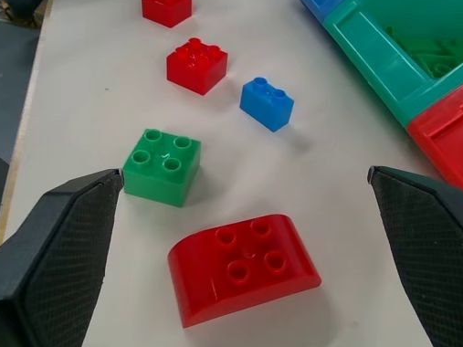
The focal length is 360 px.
Suppose the green block seen at <162, 164> and the long red block seen at <241, 265> swapped positions. From the camera's view, which side of the long red block seen at <241, 265> would the green block seen at <162, 164> sit on, left or right? Format: JSON
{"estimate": "right"}
If a laser dot intended for the green block seen at <162, 164> fell on the long red block seen at <241, 265>, would the dot be off to the left or right of where it should be? Format: JSON
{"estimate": "right"}
When handing tools across in bottom-to-top image order, which of the green block seen at <162, 164> or the small blue block seen at <266, 102> passes over first? Format: JSON
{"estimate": "the green block"}
